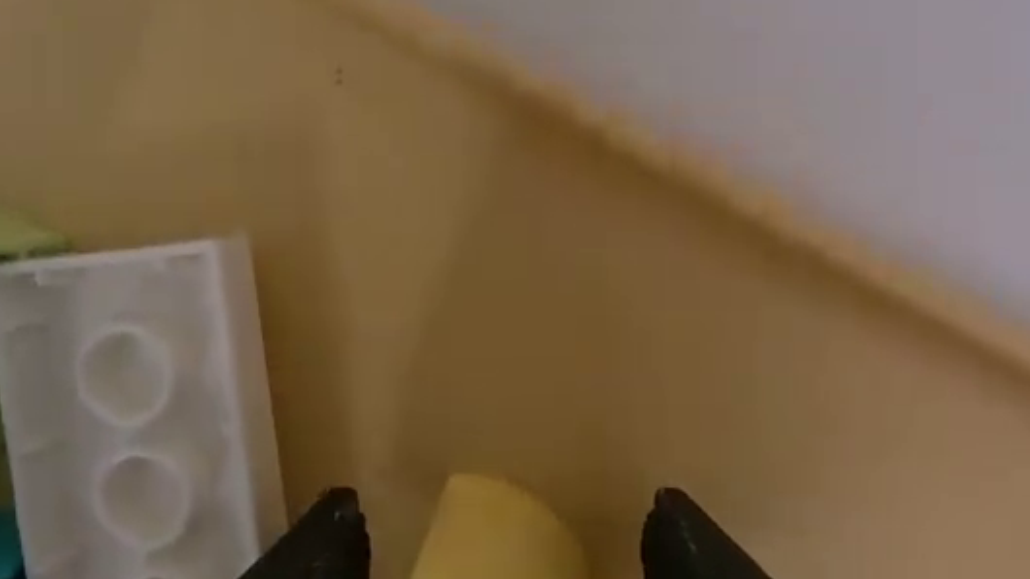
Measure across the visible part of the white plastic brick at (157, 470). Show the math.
True span ≈ 3.2 cm
Opposite edges: (15, 492), (276, 452)
Span in pixels = √((276 - 15)² + (492 - 452)²) = 264 px
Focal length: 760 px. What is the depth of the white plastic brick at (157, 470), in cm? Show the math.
Depth = focal length × true span / span in pixels = 760 × 3.2 / 264 = 9.2 cm
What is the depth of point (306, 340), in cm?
10.4
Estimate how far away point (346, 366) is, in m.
0.104
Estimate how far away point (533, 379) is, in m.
0.101
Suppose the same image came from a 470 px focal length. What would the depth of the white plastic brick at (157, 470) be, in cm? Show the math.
Depth = focal length × true span / span in pixels = 470 × 3.2 / 264 = 5.7 cm
